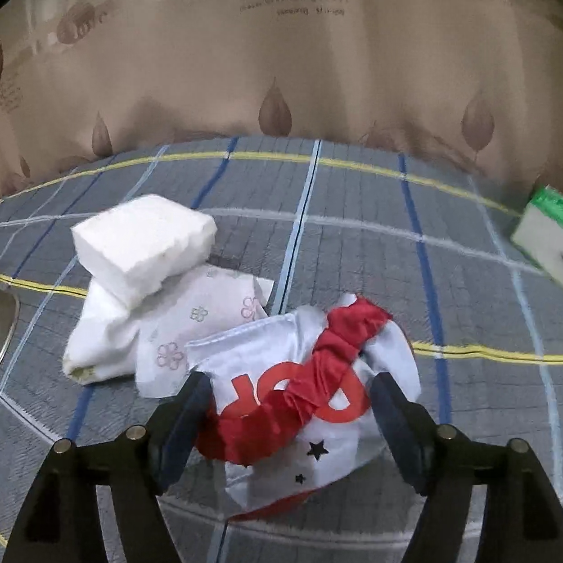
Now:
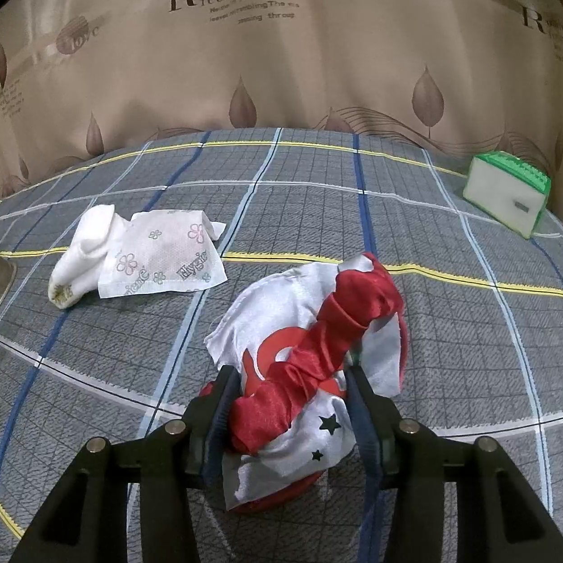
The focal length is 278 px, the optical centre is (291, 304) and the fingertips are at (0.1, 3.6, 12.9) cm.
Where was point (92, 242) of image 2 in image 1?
[117, 317]
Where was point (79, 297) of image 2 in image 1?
[104, 379]
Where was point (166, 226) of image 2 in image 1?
[212, 301]
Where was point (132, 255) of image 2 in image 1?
[174, 344]
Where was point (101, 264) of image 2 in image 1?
[133, 349]
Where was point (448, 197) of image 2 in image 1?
[497, 243]
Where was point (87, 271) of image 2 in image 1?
[115, 357]
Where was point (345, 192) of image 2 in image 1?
[402, 239]
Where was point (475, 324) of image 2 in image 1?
[524, 410]
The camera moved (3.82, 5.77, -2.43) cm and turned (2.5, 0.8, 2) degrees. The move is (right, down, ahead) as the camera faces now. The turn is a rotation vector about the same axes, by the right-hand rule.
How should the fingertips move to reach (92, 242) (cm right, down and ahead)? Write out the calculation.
Same point in image 1: (117, 317)
Lens distortion: too large to triangulate
Estimated depth ≈ 14.7 cm
Right of the camera ≈ -13.2 cm
Down from the camera ≈ -4.2 cm
From the fingertips = (right, down, depth) − fingertips = (-13.2, -4.2, 14.7) − (0.1, 3.6, 12.9) = (-13.3, -7.8, 1.8) cm
Between the fingers? no
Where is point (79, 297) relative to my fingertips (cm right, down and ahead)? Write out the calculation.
Same point in image 1: (104, 379)
Lens distortion: too large to triangulate
Estimated depth ≈ 15.2 cm
Right of the camera ≈ -14.7 cm
Down from the camera ≈ -0.5 cm
From the fingertips = (right, down, depth) − fingertips = (-14.7, -0.5, 15.2) − (0.1, 3.6, 12.9) = (-14.8, -4.1, 2.3) cm
Between the fingers? no
